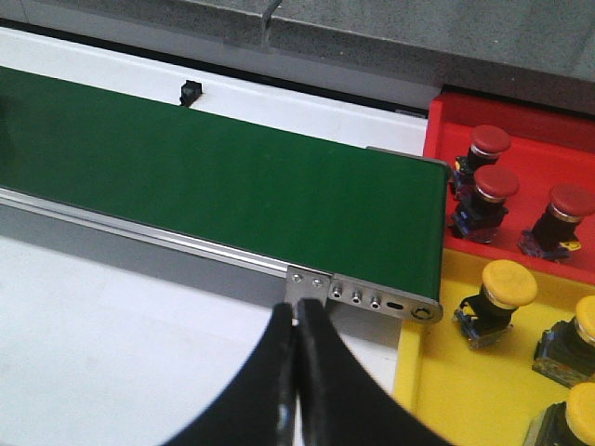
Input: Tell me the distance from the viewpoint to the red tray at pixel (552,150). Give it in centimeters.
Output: It's roughly 55.1 cm from the lens.
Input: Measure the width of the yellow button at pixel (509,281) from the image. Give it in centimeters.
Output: roughly 3.6 cm
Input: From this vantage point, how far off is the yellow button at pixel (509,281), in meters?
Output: Around 0.324 m.
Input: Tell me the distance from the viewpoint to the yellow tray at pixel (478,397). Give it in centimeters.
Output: I'd say 34.4 cm.
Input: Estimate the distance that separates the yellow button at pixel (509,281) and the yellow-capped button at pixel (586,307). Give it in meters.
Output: Approximately 0.052 m.
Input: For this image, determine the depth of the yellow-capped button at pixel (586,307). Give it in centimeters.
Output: It's 31.5 cm away.
